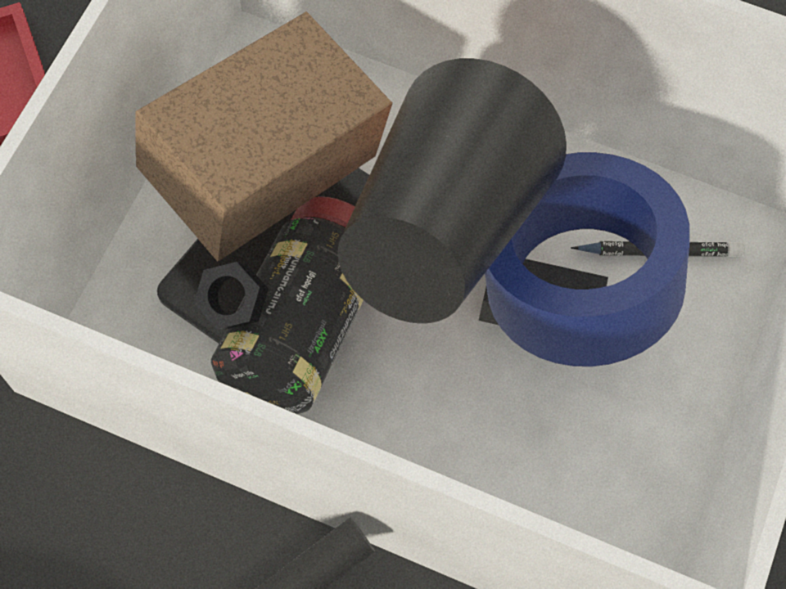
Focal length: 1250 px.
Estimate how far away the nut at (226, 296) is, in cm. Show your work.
True size ≈ 3.9 cm
Edges: (195, 304), (266, 287)
Size in pixels = sqrt((266 - 195)^2 + (304 - 287)^2) = 73 px
Distance = focal length * true size / size in pixels = 1250 * 3.9 / 73 = 66.8 cm
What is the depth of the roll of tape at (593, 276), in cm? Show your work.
True size ≈ 11.7 cm
Edges: (539, 357), (662, 177)
Size in pixels = sqrt((662 - 539)^2 + (357 - 177)^2) = 218 px
Distance = focal length * true size / size in pixels = 1250 * 11.7 / 218 = 67.1 cm
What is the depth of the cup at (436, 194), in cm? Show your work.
True size ≈ 13.6 cm
Edges: (360, 296), (525, 77)
Size in pixels = sqrt((525 - 360)^2 + (296 - 77)^2) = 274 px
Distance = focal length * true size / size in pixels = 1250 * 13.6 / 274 = 62.0 cm
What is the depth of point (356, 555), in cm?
63.2
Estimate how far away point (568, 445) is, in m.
0.73
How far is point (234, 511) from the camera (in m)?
0.71
